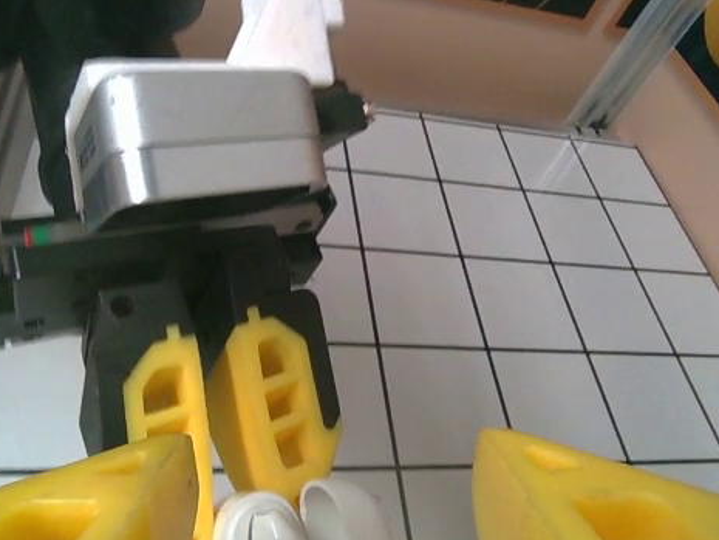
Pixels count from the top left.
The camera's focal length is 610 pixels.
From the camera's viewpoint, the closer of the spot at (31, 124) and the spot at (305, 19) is the spot at (305, 19).
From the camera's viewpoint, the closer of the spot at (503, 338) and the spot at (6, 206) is the spot at (6, 206).
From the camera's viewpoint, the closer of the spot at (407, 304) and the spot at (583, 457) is the spot at (583, 457).
